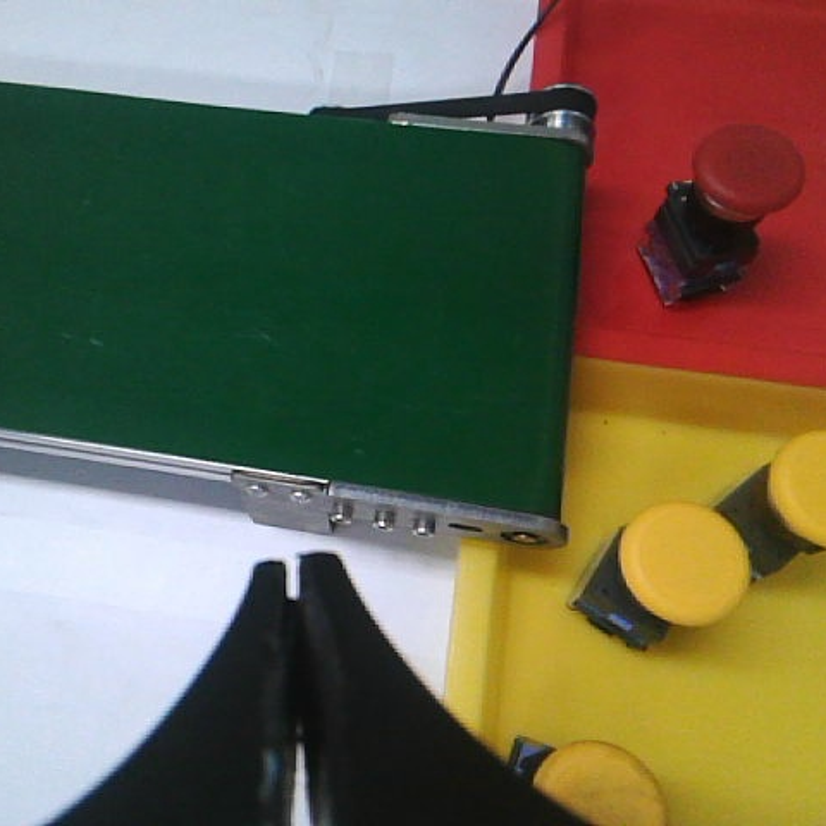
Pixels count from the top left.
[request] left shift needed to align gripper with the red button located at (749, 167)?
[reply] no
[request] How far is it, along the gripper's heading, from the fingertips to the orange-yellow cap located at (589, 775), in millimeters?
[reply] Approx. 92 mm.
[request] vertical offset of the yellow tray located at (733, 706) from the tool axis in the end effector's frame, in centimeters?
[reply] Move the gripper 14.7 cm down.
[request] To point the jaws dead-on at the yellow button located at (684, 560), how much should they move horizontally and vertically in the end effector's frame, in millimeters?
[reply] It's 117 mm right and 69 mm down.
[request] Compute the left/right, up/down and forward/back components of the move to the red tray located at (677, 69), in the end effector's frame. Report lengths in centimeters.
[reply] It's 18.3 cm right, 7.2 cm up and 35.0 cm forward.
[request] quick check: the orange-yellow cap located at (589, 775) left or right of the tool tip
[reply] Looks like right.
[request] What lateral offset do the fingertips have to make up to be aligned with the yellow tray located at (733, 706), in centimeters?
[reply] Best guess: 15.8 cm right.
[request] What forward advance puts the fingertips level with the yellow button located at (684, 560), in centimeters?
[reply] Something like 13.1 cm.
